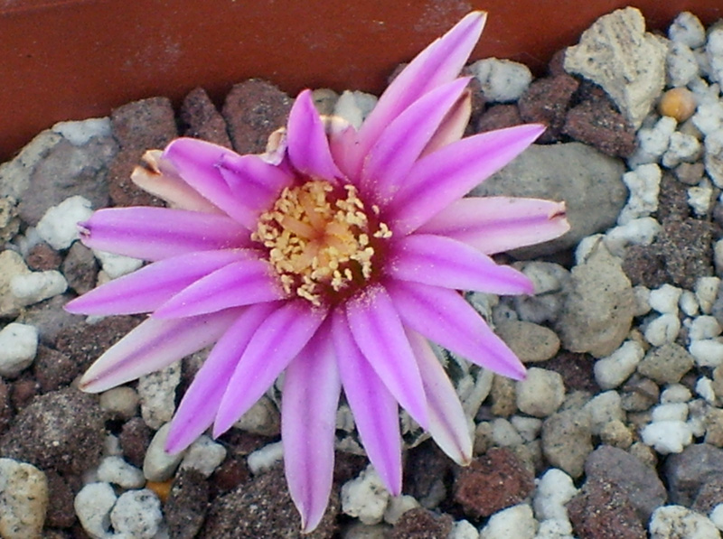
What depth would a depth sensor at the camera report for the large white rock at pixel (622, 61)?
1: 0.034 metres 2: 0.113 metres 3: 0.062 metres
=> 2
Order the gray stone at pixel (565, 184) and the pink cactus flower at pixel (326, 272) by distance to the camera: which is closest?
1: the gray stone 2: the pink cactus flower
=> 2
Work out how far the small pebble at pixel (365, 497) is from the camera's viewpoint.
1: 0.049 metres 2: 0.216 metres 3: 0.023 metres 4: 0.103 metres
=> 4
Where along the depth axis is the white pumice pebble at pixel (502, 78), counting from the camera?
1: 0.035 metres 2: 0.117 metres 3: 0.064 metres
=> 2
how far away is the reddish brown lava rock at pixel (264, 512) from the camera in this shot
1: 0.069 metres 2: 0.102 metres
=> 2
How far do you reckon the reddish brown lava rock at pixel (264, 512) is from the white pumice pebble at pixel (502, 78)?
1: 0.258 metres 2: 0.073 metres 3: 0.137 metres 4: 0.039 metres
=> 4
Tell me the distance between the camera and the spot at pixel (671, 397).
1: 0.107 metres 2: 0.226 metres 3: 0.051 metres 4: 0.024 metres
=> 1
